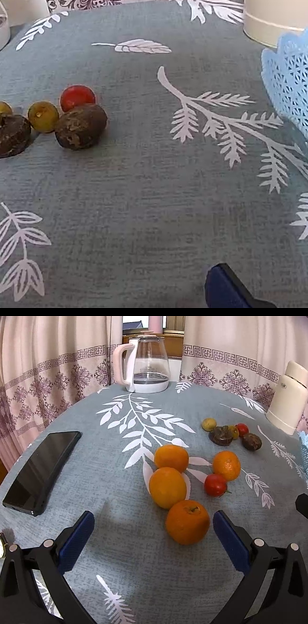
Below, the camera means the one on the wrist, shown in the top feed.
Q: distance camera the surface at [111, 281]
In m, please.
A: I'd say 0.151 m.
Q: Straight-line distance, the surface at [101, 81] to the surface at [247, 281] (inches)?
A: It's about 9.1 in.
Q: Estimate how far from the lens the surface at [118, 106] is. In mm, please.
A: The surface at [118, 106] sits about 275 mm away.
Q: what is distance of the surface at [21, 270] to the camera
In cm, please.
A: I'd estimate 15.7 cm.
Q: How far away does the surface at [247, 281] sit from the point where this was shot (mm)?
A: I'd estimate 144 mm.
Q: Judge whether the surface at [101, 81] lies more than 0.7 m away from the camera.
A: No.
